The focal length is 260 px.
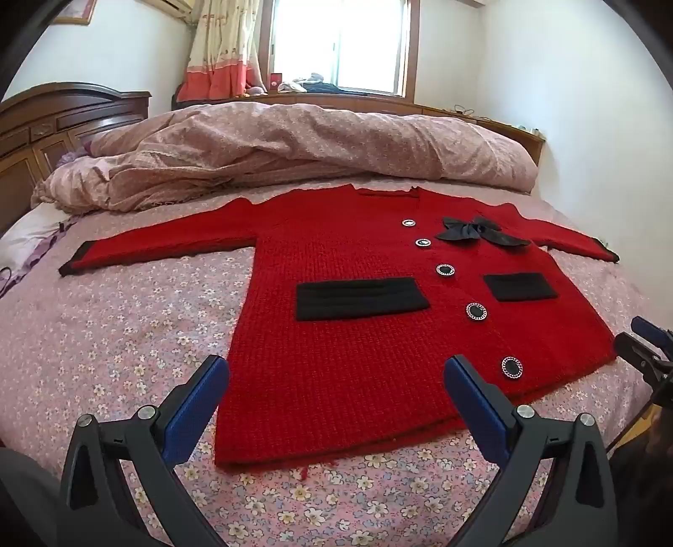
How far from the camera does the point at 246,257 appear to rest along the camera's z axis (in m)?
0.31

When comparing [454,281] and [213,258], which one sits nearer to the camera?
[454,281]

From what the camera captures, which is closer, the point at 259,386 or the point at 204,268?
the point at 259,386

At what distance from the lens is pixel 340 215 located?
1.309ft

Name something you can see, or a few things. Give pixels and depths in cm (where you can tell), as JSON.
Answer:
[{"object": "dark wooden headboard", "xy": [51, 122]}, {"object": "rumpled pink duvet", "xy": [295, 156], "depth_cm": 49.6}, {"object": "small red knit cardigan", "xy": [345, 358], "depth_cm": 18.6}, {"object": "pink flowered sheet", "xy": [126, 337], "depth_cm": 18.7}, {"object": "black bow", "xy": [480, 232], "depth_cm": 38.2}]

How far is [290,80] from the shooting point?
1.84m

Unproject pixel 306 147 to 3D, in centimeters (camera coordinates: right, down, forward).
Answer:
(-6.5, -28.5, 48.8)

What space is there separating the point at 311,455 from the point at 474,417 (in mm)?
106

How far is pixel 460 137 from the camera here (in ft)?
2.06

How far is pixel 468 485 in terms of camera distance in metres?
0.11

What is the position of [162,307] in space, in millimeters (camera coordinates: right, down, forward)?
(-182, 26, 225)

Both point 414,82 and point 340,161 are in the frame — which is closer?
point 340,161

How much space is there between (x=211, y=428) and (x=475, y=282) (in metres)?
0.29

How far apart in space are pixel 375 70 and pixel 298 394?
303.5 centimetres

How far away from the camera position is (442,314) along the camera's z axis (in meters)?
0.22

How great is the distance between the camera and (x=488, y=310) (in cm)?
22.7

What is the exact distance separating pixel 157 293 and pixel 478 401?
30.4cm

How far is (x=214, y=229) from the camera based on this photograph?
0.34 metres
